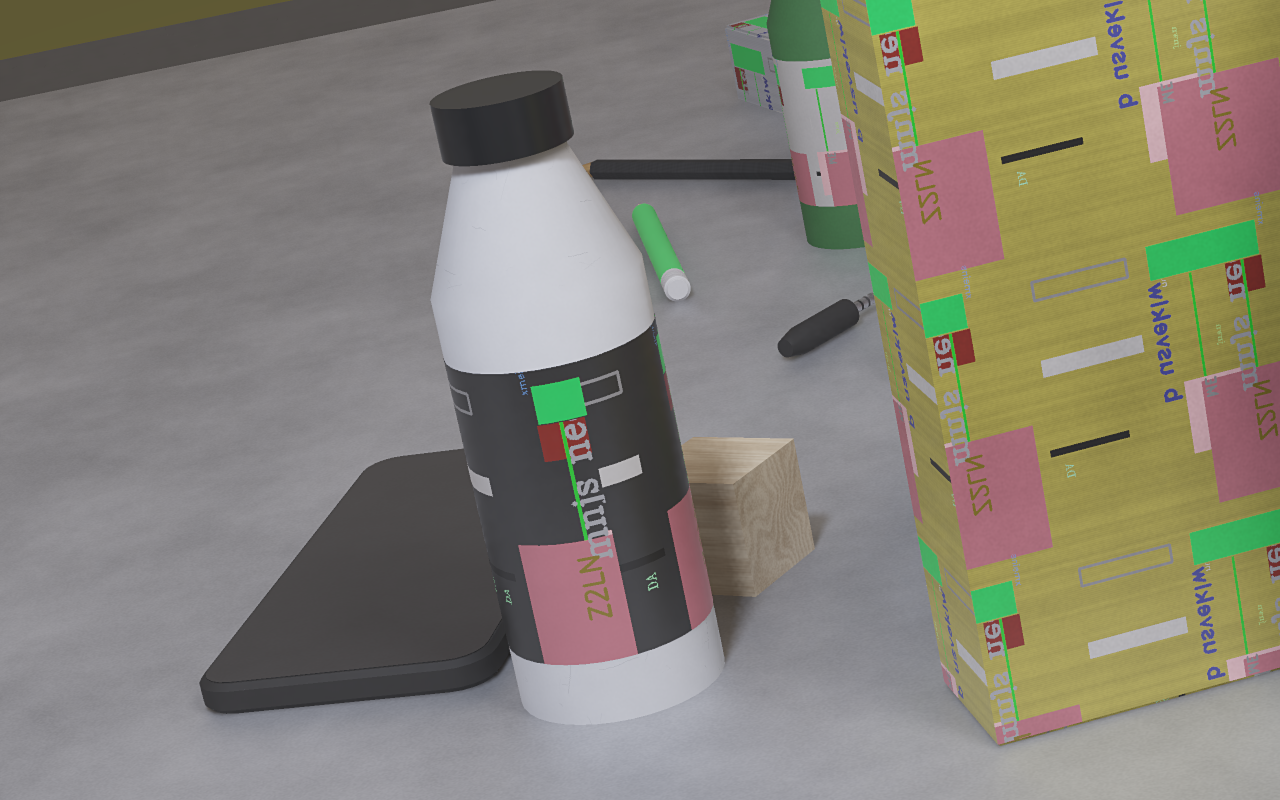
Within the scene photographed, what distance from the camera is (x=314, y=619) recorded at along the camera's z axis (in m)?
0.80

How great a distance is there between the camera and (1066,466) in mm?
660

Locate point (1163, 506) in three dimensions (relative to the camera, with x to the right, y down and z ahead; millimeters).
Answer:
(109, 22, 666)

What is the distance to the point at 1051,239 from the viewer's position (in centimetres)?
64.6

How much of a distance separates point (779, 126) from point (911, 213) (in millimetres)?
611

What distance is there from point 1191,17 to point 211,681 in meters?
0.29

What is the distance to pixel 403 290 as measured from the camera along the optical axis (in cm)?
112.2

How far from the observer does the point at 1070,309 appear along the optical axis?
2.134 feet

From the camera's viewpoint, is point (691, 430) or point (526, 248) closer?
point (526, 248)

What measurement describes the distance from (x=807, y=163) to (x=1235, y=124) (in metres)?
0.42

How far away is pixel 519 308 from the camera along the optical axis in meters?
0.70

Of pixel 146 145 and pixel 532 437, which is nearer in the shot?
pixel 532 437

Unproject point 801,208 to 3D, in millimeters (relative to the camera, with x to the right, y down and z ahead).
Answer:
(54, -64, 1074)

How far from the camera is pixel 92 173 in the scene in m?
1.42

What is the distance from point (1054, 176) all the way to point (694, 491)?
169 mm

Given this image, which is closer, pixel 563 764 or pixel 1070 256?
pixel 1070 256

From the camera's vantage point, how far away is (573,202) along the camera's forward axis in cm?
70.2

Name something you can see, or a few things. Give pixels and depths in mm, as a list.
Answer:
- phone [374, 600]: 808 mm
- bottle [566, 416]: 704 mm
